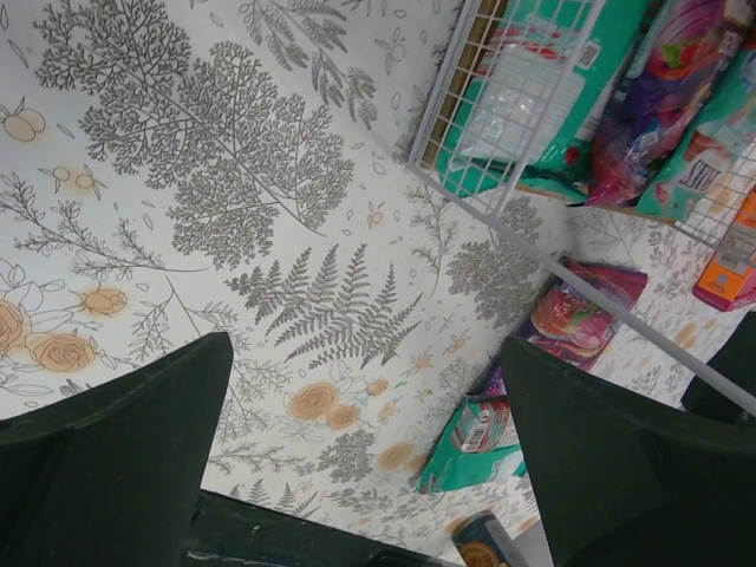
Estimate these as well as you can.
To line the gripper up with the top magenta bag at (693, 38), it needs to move 16 cm right.
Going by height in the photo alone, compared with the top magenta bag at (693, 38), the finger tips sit lower.
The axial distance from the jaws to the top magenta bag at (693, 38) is 16 cm.
